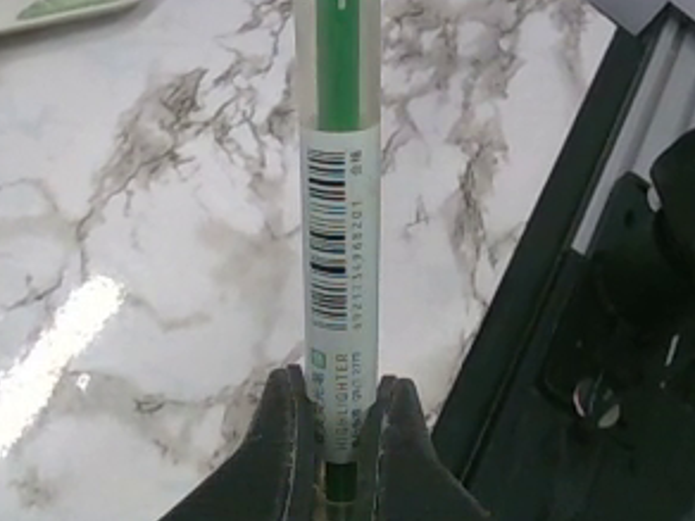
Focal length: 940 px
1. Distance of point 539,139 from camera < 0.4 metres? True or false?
False
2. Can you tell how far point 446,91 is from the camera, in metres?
Roughly 0.601 metres
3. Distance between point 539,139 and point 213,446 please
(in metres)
Roughly 0.317 metres
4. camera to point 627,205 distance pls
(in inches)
Roughly 23.7 inches
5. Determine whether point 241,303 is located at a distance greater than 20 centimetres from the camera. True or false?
True
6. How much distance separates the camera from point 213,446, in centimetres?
Roughly 41.9 centimetres
